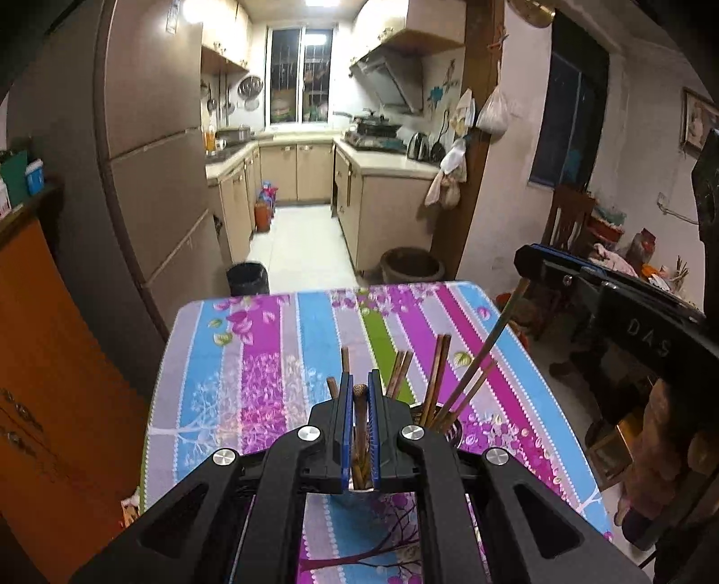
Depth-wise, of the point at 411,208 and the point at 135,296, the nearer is the point at 135,296.
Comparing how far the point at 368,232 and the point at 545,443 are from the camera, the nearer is the point at 545,443.
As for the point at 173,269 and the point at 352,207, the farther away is the point at 352,207.
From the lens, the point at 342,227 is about 2.42 meters away.
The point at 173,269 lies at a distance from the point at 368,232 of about 1.21 meters.
